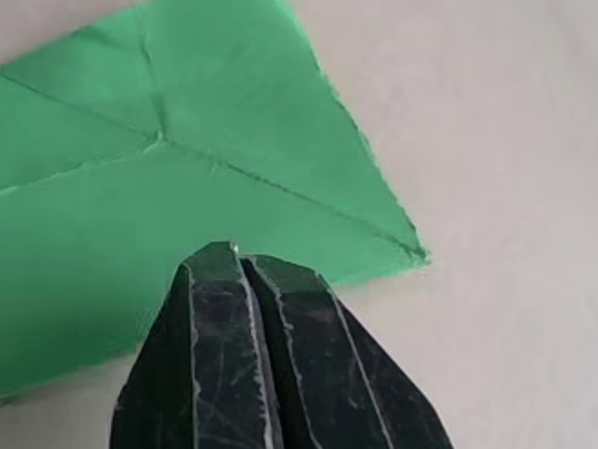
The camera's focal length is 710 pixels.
<question>Need depth of the spot at x=151, y=397 from the camera. (Unit: inches)</question>
<answer>2.6 inches</answer>
<question>depth of the spot at x=37, y=153
(Unit: inches)</question>
<answer>5.2 inches</answer>
<question>Need depth of the spot at x=391, y=48 from the camera. (Unit: inches)</question>
<answer>6.2 inches</answer>
